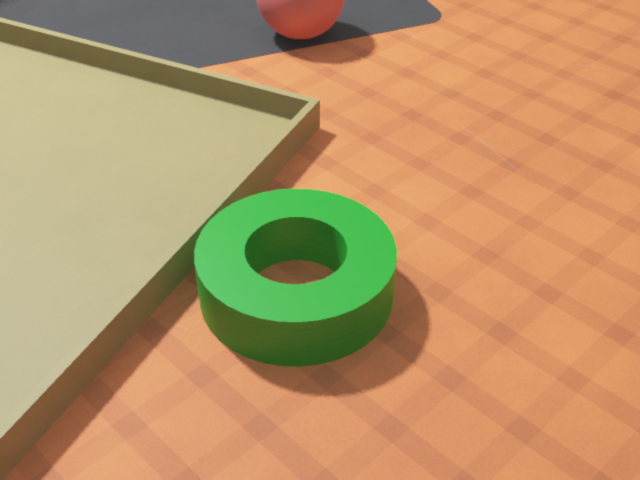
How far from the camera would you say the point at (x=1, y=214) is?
0.294m

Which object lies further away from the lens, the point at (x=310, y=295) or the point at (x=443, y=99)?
The point at (x=443, y=99)

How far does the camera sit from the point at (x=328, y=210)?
0.271m

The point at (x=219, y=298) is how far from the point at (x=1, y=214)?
0.104m

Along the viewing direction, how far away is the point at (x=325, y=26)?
0.390m

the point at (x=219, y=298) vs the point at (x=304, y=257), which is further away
The point at (x=304, y=257)

